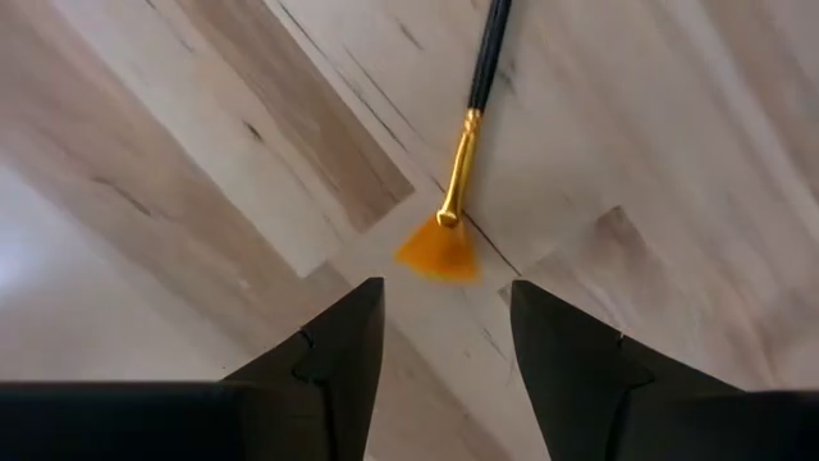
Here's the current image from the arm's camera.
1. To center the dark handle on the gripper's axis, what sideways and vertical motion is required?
right: 0.5 in / up: 2.6 in
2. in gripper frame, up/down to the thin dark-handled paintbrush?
up: 0.3 in
